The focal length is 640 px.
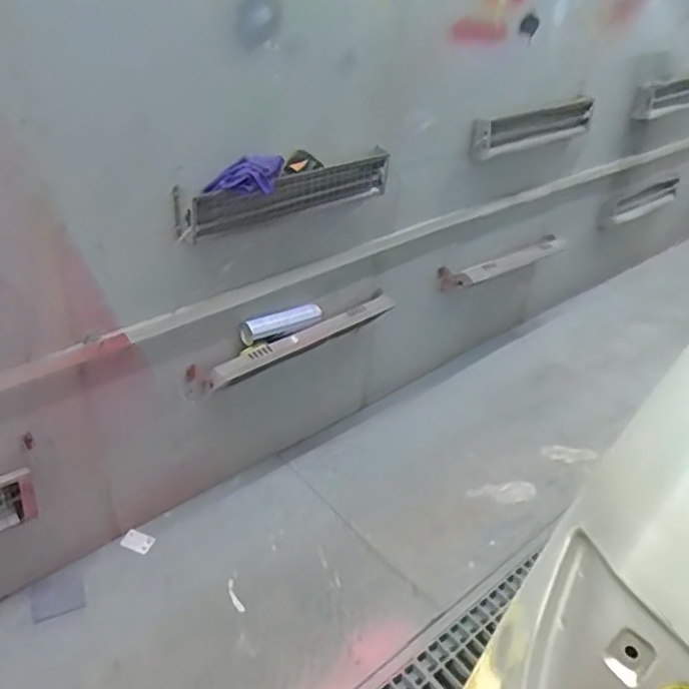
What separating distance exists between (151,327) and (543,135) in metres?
1.481

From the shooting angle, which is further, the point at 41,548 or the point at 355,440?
the point at 355,440

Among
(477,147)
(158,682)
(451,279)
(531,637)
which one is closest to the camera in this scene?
(531,637)

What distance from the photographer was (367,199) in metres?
1.833

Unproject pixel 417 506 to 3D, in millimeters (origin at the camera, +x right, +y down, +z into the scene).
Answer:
(231, 515, 2028)

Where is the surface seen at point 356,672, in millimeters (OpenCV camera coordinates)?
(28, 800, 1554)

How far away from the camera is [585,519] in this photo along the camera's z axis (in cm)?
44.9

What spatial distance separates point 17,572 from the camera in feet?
5.516

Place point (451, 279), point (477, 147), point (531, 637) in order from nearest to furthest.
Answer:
point (531, 637) → point (477, 147) → point (451, 279)

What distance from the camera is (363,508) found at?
6.630ft

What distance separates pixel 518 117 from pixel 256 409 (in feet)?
4.114

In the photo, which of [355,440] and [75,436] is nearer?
[75,436]

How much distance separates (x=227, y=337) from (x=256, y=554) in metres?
0.635

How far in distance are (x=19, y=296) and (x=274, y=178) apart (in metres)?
0.621

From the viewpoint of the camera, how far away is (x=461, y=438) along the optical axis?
2.301 m

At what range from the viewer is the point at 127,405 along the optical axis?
5.588ft

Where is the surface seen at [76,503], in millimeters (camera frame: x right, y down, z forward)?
(-740, 438, 1760)

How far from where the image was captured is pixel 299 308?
1.863 meters

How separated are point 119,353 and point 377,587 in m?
0.941

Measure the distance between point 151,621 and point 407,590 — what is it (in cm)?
68.3

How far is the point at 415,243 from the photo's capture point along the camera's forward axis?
207.3cm

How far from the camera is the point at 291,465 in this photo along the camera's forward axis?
6.958 ft
